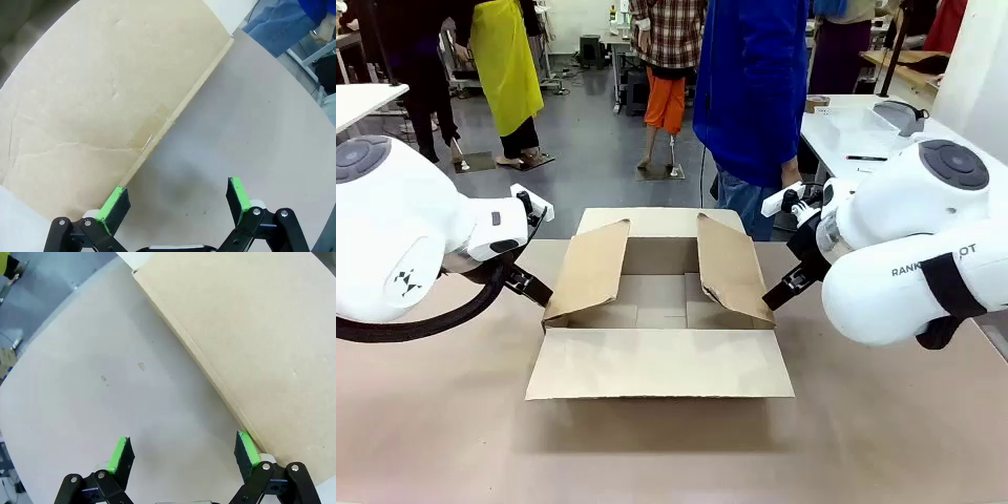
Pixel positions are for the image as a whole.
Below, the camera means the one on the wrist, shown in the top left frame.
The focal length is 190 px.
From where the camera stands, is the table at pixel <252, 115> or the point at <5, 116> closer?
a. the table at pixel <252, 115>
b. the point at <5, 116>
b. the point at <5, 116>
Say how far the point at <102, 109> is from the table at pixel <252, 115>.
a. 43 centimeters
b. 24 centimeters
b. 24 centimeters
From the camera, how far is the point at <158, 196>?
a. 48 centimeters
b. 13 centimeters
c. 7 centimeters
d. 25 centimeters
d. 25 centimeters
Guess how far the point at <291, 53> is from the lens.
a. 64 centimeters
b. 288 centimeters
c. 136 centimeters
c. 136 centimeters
How far does the camera sit from the point at <102, 109>?
a. 13 centimeters
b. 7 centimeters
a. 13 centimeters
